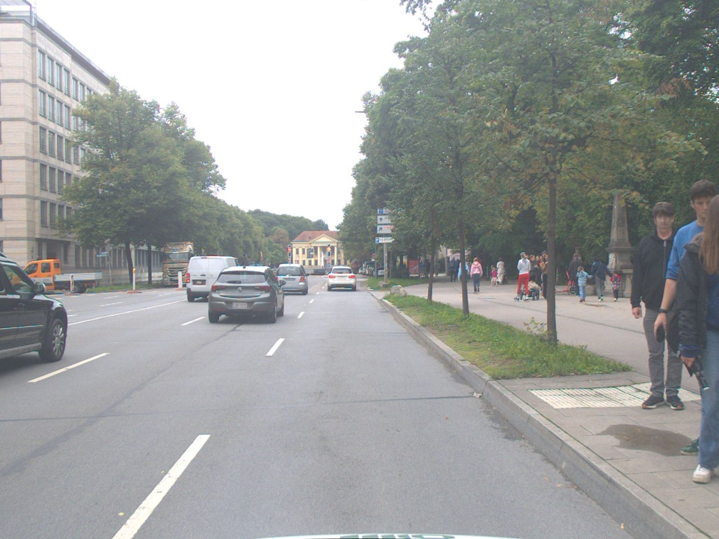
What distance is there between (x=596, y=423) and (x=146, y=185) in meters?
58.8

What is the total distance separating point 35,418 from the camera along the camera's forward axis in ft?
23.5

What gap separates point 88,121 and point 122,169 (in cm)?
653

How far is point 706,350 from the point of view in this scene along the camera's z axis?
4.45 meters

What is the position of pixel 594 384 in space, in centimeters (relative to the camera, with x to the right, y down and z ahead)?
(258, 121, 798)

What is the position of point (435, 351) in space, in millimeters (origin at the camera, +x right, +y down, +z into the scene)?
(1324, 1358, 12719)

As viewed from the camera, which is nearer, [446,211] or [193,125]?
[446,211]

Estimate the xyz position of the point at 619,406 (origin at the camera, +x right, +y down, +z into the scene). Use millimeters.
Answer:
(2436, 1223, 6800)

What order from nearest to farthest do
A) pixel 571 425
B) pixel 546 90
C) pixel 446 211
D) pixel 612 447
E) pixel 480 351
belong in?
pixel 612 447 → pixel 571 425 → pixel 546 90 → pixel 480 351 → pixel 446 211

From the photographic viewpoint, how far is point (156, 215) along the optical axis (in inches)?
2536

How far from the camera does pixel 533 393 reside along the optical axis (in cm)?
755

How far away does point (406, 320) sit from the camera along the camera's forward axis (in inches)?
762

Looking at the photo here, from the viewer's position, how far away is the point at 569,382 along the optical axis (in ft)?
26.9

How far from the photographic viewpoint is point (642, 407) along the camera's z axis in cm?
678

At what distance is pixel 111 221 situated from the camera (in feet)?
193

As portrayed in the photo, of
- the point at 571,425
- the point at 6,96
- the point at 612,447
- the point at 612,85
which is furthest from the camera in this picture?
the point at 6,96

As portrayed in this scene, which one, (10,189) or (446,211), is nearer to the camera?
(446,211)

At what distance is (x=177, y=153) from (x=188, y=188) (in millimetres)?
9575

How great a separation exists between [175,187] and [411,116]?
4779 centimetres

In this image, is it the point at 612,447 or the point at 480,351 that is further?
the point at 480,351

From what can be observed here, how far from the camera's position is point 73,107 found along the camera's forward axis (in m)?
60.2

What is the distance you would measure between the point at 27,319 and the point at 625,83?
8840 mm

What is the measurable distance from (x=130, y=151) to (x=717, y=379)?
59511mm
